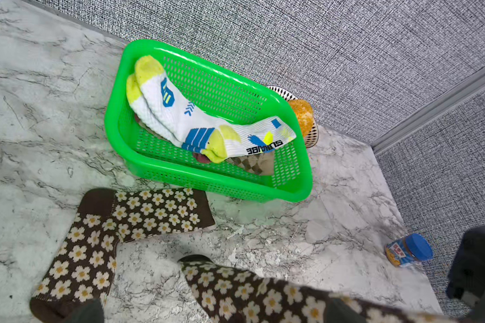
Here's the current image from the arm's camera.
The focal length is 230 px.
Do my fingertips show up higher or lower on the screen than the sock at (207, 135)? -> lower
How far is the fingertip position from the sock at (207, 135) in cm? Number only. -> 34.8
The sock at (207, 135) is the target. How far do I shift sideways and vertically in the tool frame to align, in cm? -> 0.2 left / 3.3 down
